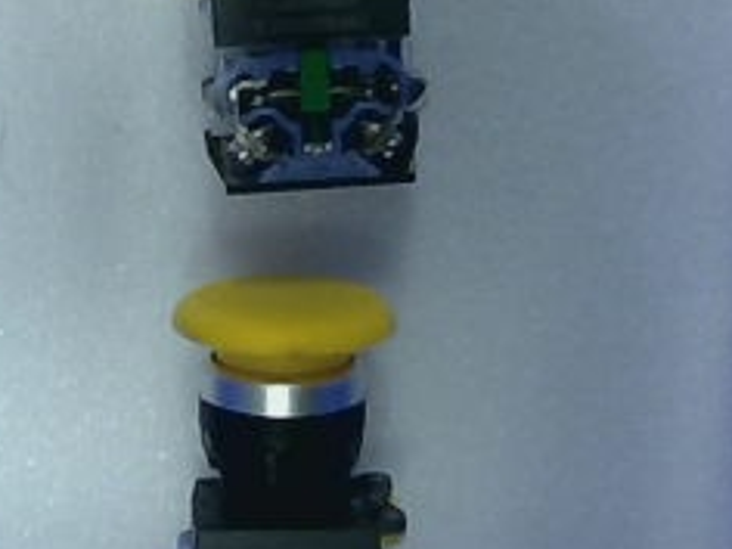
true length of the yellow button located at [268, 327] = 3.6 centimetres
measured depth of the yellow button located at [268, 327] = 24.2 centimetres
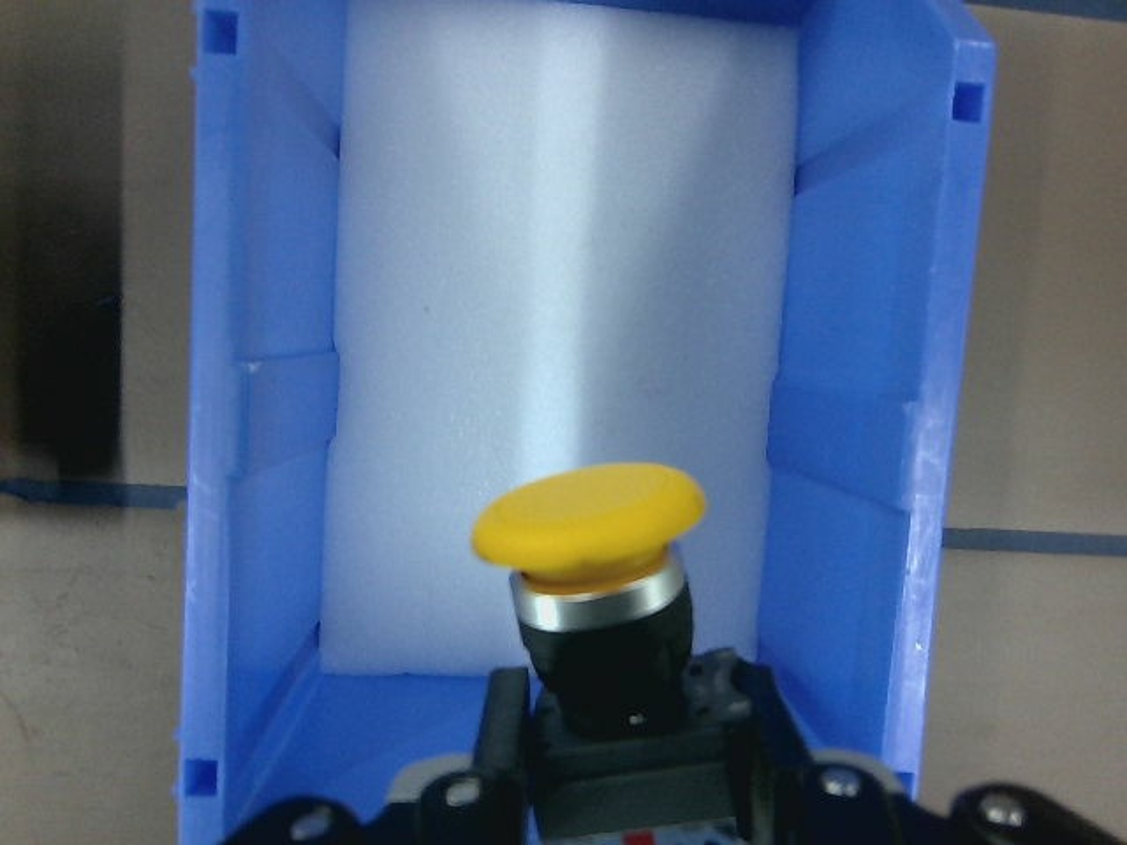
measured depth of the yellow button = 13.8 centimetres
